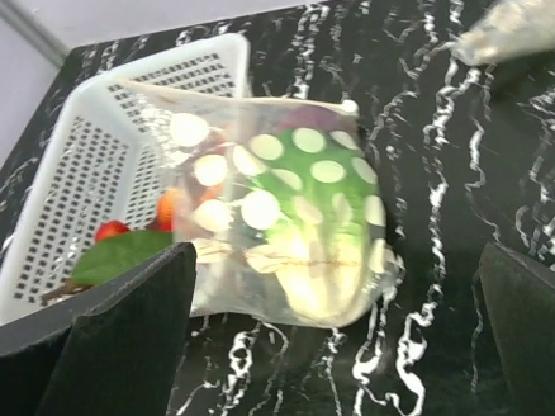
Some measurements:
- Does a band rising from the image's bottom edge touch the lettuce before it touches the pink-purple bulb?
- Yes.
- Counting pixel rows from the top of the image, which of the pink-purple bulb or the lettuce has the higher row index?
- The lettuce.
